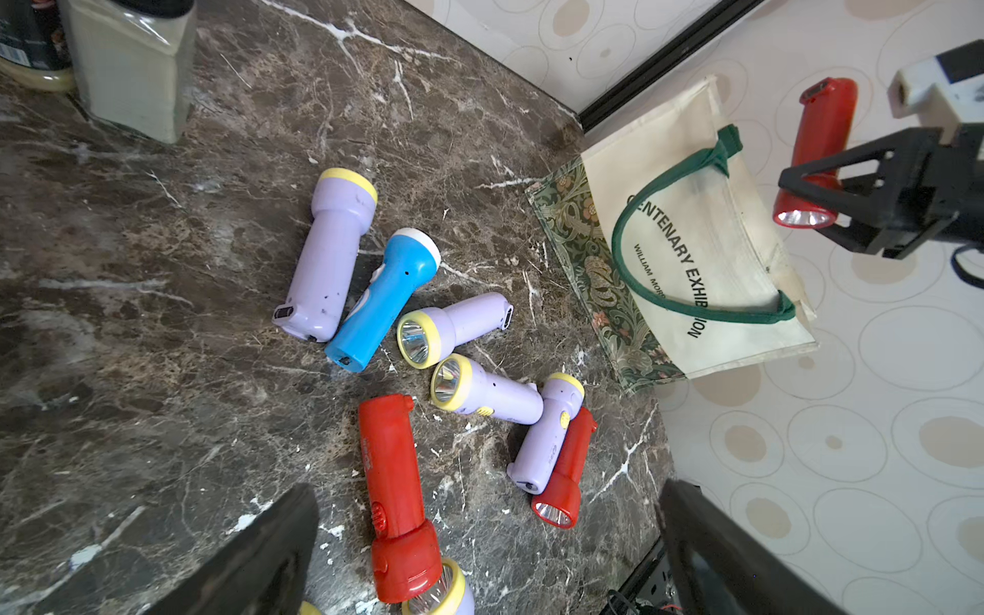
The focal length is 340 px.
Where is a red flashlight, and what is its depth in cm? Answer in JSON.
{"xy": [558, 503], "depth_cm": 32.8}
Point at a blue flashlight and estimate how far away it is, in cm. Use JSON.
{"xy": [411, 257], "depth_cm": 28.2}
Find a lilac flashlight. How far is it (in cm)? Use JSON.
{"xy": [343, 203], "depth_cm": 25.5}
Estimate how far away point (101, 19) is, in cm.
15.4
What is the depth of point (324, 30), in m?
0.334
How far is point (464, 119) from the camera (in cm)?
44.7
